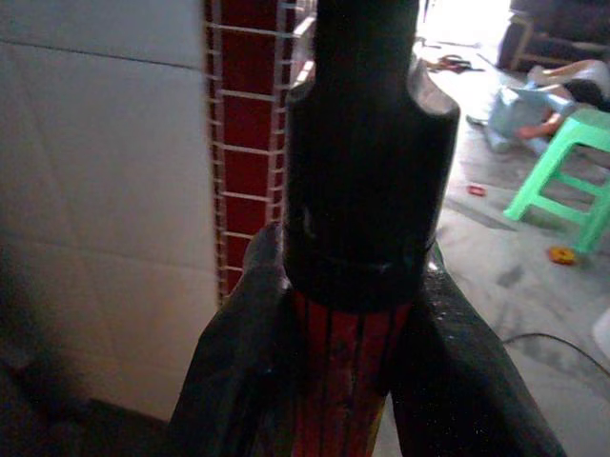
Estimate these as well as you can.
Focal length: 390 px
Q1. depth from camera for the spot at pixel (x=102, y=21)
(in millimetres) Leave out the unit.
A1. 294

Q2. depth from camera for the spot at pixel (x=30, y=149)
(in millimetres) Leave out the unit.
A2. 381

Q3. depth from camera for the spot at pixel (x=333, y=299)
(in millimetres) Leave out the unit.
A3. 61

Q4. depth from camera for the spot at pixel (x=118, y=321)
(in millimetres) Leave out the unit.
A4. 541

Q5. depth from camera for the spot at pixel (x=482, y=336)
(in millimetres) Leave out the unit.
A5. 61

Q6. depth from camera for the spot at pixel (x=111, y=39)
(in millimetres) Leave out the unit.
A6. 301

